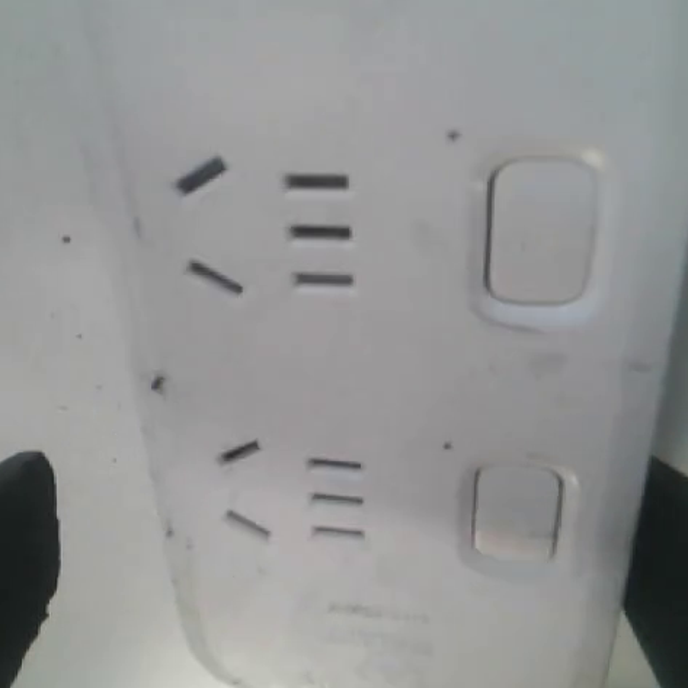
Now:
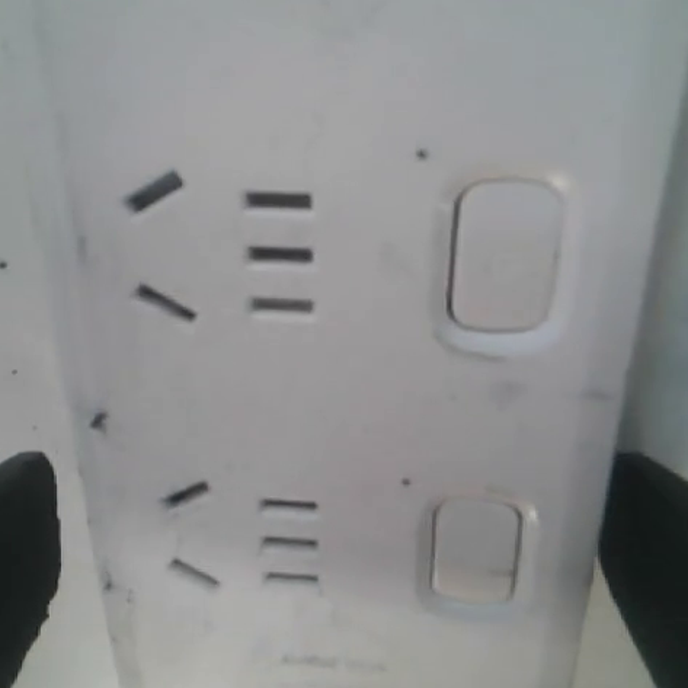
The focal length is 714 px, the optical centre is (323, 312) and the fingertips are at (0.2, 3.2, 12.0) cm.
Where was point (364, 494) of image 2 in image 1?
[407, 456]
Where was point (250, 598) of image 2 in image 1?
[300, 549]
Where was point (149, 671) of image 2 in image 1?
[206, 610]
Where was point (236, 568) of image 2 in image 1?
[286, 520]
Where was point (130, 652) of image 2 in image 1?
[188, 593]
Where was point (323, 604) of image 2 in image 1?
[368, 557]
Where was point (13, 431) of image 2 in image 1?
[80, 391]
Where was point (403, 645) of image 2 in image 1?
[445, 599]
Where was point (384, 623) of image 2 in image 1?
[427, 578]
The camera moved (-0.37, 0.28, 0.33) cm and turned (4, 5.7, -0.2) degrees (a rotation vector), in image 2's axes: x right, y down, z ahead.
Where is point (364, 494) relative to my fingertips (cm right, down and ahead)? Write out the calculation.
Match in image 1: (407, 456)
Lens distortion: small
Without the rotation = (407, 456) rotated by (-4, -5.7, 0.2) degrees = (336, 508)
Parallax in x = 336 − 364 = -28 px
Pixels from centre = 336 − 323 = 13 px
Depth = (focal length × move right − pixels from centre × move ahead) / parallax = (714 × (-0.37) − 13 × 0.33) / (-28) = (-264.18 − 4.29) / (-28) = -268.47 / (-28) = 9.6 cm
Right of the camera = (x − centre x) × depth / focal length = (364 − 323) × 9.6 / 714 = 0.6 cm
Down from the camera = (y − centre y) × depth / focal length = (494 − 312) × 9.6 / 714 = 2.4 cm
From the fingertips = (right, down, depth) − fingertips = (0.6, 2.4, 9.6) − (0.2, 3.2, 12.0) = (0.4, -0.8, -2.4) cm
Is that point where the fingertips would close? maybe
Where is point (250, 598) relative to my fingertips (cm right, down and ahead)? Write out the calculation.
Match in image 1: (300, 549)
Lens distortion: small
Without the rotation = (300, 549) rotated by (-4, -5.7, 0.2) degrees = (226, 608)
Parallax in x = 226 − 250 = -24 px
Pixels from centre = 226 − 323 = -97 px
Depth = (focal length × move right − pixels from centre × move ahead) / parallax = (714 × (-0.37) − (-97) × 0.33) / (-24) = (-264.18 − (-32.01)) / (-24) = -232.17 / (-24) = 9.7 cm
Right of the camera = (x − centre x) × depth / focal length = (250 − 323) × 9.7 / 714 = -1.0 cm
Down from the camera = (y − centre y) × depth / focal length = (598 − 312) × 9.7 / 714 = 3.9 cm
From the fingertips = (right, down, depth) − fingertips = (-1.0, 3.9, 9.7) − (0.2, 3.2, 12.0) = (-1.2, 0.7, -2.3) cm
Is that point where the fingertips would close? yes
